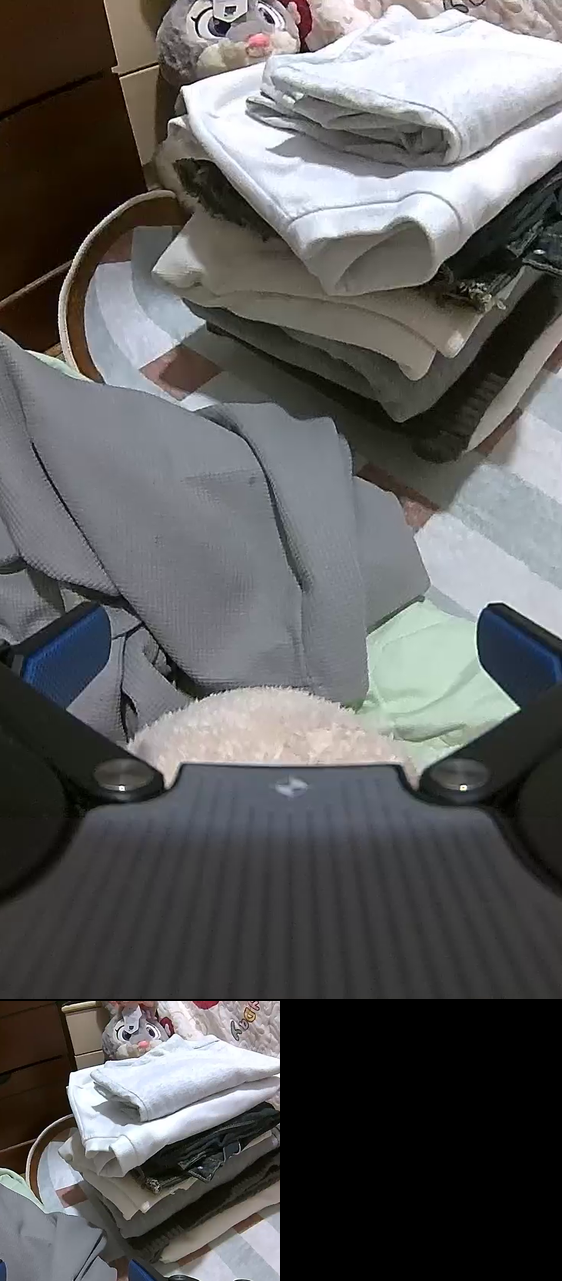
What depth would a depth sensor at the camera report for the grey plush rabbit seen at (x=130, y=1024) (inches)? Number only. 30.1
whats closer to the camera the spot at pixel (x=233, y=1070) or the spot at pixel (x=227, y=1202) spot at pixel (x=233, y=1070)
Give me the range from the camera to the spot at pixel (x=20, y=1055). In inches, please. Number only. 24.1
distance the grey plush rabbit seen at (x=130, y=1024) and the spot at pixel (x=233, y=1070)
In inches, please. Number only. 19.4
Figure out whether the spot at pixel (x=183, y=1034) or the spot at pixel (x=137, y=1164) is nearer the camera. spot at pixel (x=137, y=1164)
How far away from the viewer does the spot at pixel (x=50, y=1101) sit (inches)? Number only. 26.9
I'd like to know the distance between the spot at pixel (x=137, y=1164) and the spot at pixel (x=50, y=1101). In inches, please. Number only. 17.8
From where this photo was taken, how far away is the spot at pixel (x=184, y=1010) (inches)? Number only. 31.3
